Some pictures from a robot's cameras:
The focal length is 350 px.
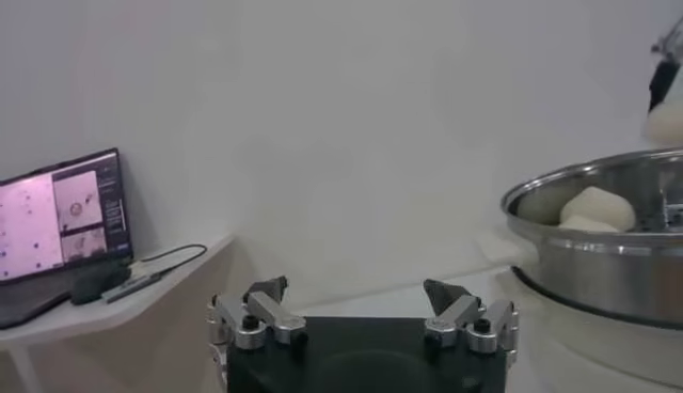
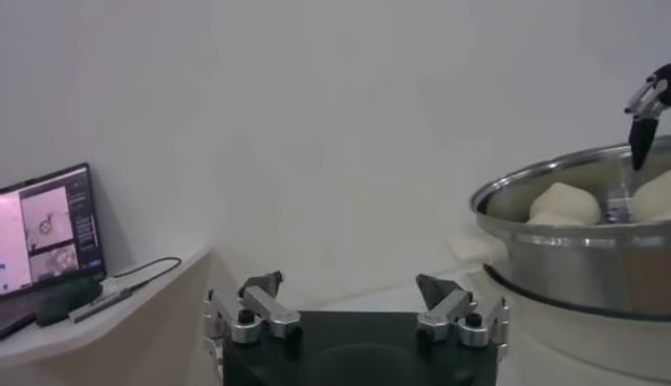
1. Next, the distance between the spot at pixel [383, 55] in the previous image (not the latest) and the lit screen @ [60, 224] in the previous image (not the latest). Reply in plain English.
Best guess: 81.8 cm.
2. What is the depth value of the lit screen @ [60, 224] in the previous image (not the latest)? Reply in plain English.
The depth is 81.0 cm.
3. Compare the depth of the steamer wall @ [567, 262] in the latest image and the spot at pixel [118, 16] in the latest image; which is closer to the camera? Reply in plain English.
the steamer wall @ [567, 262] in the latest image
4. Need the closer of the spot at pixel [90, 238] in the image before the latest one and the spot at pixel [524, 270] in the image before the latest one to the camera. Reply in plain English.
Looks like the spot at pixel [524, 270] in the image before the latest one.
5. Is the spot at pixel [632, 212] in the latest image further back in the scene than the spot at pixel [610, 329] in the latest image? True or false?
True
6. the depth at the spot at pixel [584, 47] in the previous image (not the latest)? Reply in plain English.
63.1 cm from the camera.
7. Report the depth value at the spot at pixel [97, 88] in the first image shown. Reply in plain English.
Estimated at 79.2 cm.
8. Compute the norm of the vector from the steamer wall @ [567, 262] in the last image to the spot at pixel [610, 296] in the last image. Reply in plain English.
Roughly 3.5 cm in a straight line.
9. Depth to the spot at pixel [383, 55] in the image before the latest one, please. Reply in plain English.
I'd say 68.7 cm.
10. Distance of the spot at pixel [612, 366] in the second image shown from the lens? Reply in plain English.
About 27.9 cm from the camera.
